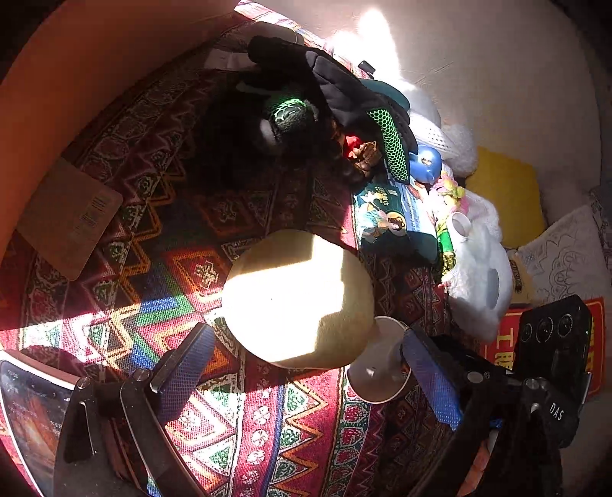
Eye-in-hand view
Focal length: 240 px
quick check: pixel (201, 72) or pixel (401, 142) closer to cam? Tell me briefly. Pixel (201, 72), it seems.
depth from camera for pixel (421, 117)
Tell me briefly. Its depth is about 0.267 metres.
Determine whether pixel (350, 283) is positioned farther from the camera than pixel (297, 202). Yes or no? No.
I'd like to know the distance between pixel (279, 109) and pixel (350, 283). Tell me briefly. My estimate is 0.099 metres.
Of pixel (315, 414) and pixel (279, 109), is the latter farther from the camera? Yes or no? No.
